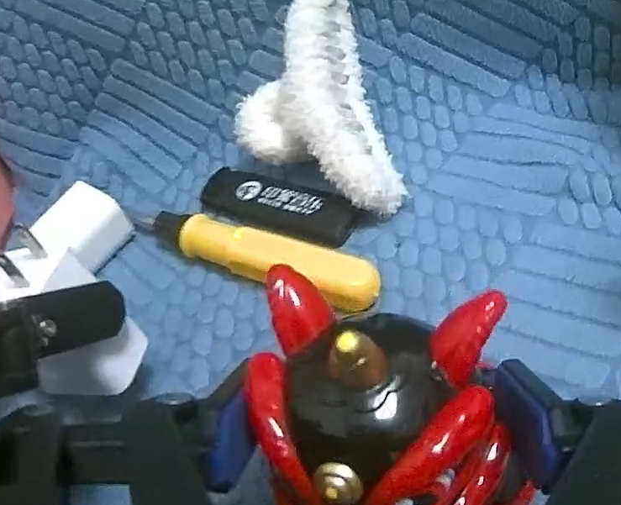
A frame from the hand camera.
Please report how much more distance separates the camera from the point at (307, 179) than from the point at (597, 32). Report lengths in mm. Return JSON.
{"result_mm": 52}

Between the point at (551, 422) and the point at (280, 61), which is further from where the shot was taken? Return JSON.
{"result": "point at (280, 61)"}

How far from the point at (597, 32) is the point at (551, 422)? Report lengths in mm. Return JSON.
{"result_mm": 206}

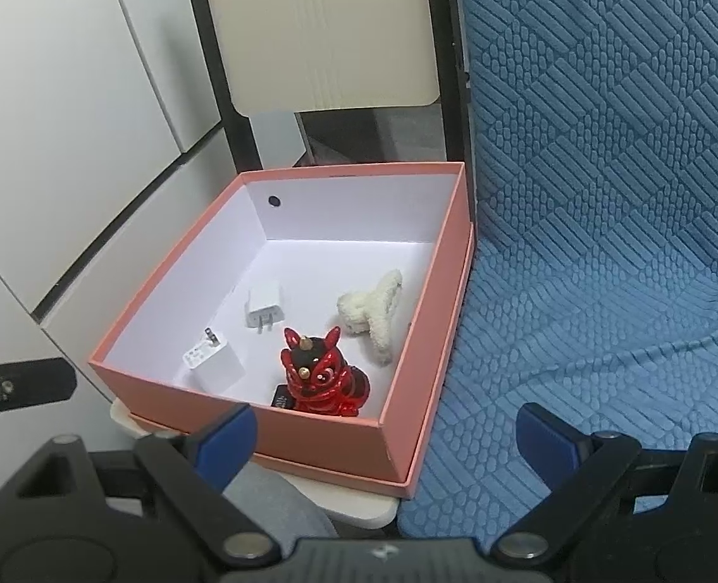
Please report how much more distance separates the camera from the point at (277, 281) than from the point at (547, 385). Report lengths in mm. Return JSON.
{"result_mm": 149}

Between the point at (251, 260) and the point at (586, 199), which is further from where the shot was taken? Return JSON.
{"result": "point at (251, 260)"}

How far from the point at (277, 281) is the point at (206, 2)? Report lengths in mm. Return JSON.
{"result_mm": 371}

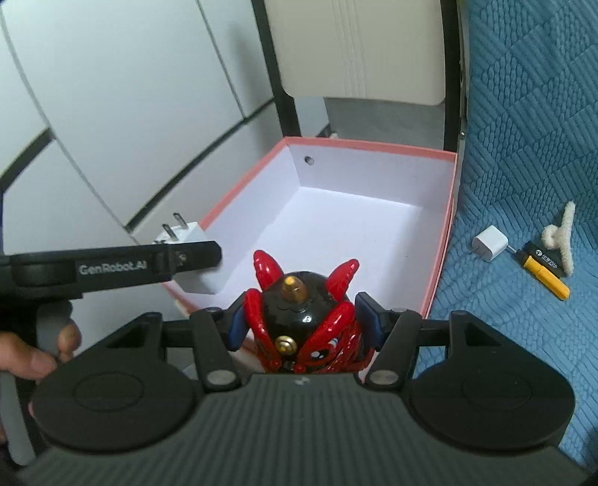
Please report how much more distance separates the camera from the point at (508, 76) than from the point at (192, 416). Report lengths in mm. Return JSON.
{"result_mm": 167}

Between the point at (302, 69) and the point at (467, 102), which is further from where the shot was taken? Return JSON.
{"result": "point at (302, 69)"}

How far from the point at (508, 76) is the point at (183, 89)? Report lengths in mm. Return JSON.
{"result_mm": 524}

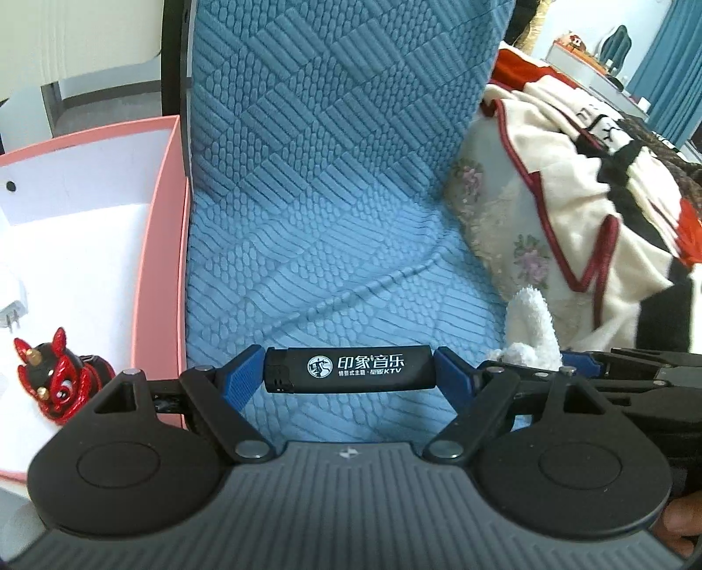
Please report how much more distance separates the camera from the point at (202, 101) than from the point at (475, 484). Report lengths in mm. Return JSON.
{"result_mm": 253}

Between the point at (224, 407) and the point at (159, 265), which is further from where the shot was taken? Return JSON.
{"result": "point at (159, 265)"}

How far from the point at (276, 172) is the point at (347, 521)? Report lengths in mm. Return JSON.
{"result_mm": 404}

